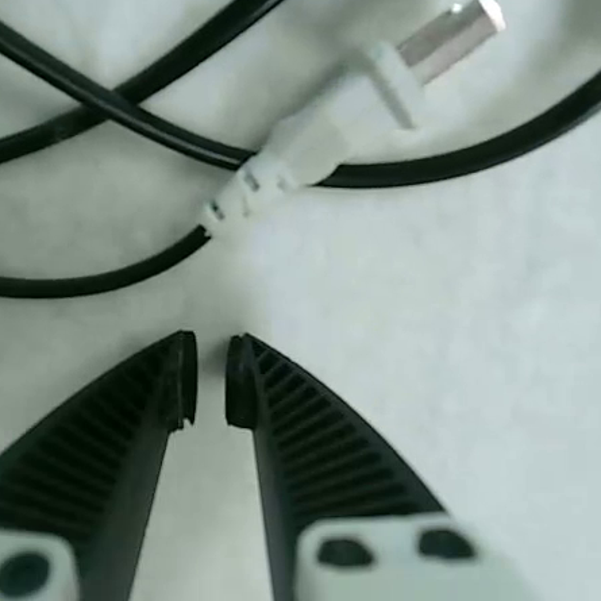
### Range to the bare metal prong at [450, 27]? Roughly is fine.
0.09 m

